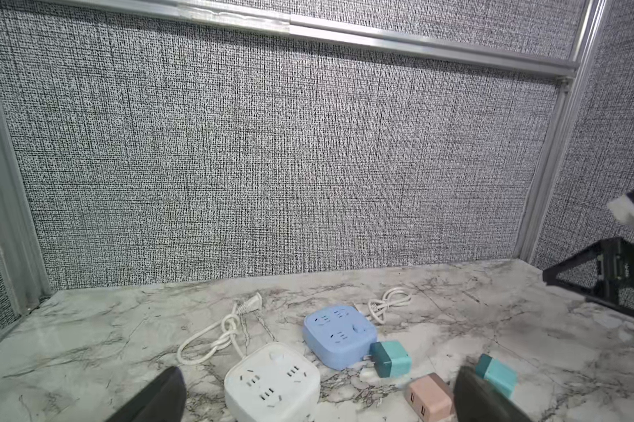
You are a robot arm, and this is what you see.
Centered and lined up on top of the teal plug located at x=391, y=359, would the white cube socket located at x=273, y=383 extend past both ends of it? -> yes
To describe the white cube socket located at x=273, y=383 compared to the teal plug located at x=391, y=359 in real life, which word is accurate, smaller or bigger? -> bigger
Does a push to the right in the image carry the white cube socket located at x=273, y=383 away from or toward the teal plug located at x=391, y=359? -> toward
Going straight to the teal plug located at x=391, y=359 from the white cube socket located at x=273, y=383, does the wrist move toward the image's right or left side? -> right
